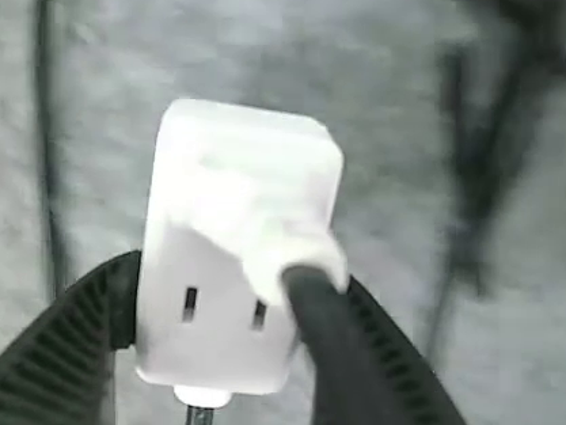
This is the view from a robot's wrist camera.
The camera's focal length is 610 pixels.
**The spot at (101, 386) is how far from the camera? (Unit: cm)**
9.2 centimeters.

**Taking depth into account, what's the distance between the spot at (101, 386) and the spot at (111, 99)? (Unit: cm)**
8.6 centimeters.

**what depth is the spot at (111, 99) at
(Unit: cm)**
15.6 centimeters.

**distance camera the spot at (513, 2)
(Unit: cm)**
15.0 centimeters.

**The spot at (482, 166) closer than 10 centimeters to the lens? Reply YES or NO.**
NO.

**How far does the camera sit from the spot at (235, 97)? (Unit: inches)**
6.2 inches.

